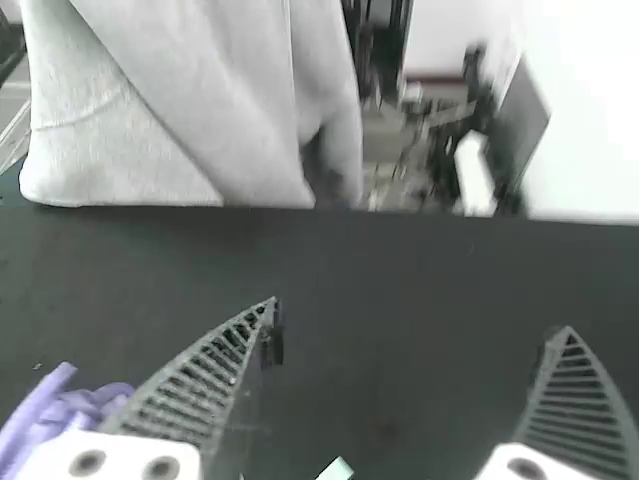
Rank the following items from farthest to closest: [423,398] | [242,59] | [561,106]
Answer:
[561,106]
[242,59]
[423,398]

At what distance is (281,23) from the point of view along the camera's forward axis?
0.48 metres

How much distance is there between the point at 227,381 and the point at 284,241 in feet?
1.21

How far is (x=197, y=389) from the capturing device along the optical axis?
0.311 feet

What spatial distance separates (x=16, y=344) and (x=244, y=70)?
0.34m

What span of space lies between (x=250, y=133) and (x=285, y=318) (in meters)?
0.21

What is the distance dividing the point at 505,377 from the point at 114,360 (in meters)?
0.34

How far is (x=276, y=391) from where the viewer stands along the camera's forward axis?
37.9 cm

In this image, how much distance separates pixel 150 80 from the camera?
1.305 ft

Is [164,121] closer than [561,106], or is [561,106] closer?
[164,121]

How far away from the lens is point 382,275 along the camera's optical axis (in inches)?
17.12

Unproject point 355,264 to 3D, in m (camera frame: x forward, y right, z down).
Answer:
(0.444, 0.041, 0.029)

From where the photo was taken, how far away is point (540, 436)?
8.5 centimetres

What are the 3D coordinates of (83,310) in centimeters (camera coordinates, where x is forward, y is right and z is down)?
(43.8, -22.2, 7.2)

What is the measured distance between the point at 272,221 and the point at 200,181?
0.294 ft

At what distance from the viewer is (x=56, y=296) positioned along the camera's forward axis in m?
0.45

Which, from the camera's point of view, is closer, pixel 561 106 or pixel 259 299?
pixel 259 299

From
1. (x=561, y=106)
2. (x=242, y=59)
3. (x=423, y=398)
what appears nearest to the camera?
(x=423, y=398)

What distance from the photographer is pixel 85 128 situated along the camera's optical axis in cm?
41.0

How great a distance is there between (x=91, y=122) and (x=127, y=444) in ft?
1.30

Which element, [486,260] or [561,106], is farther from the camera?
[561,106]

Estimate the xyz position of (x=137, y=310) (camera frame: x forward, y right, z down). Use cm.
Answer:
(43.3, -16.9, 7.2)

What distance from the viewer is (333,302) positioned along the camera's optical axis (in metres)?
0.42
